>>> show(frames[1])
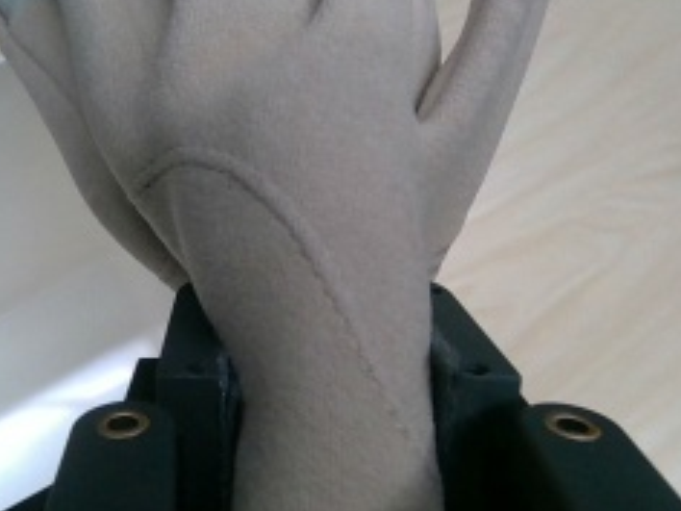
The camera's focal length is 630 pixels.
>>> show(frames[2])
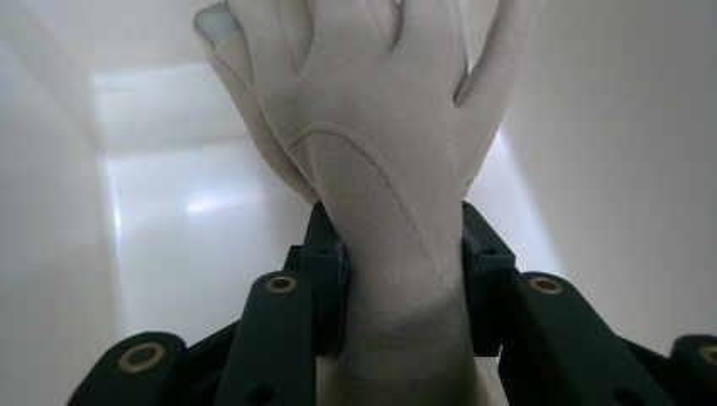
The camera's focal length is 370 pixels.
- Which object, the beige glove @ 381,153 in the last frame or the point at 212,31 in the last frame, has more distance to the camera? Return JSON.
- {"answer": "point at 212,31 in the last frame"}
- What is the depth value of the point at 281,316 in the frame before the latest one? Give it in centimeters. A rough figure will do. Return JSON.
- {"answer_cm": 8}
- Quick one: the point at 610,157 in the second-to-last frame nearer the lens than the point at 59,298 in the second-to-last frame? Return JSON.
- {"answer": false}
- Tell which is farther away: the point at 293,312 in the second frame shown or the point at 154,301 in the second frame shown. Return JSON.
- {"answer": "point at 154,301 in the second frame shown"}
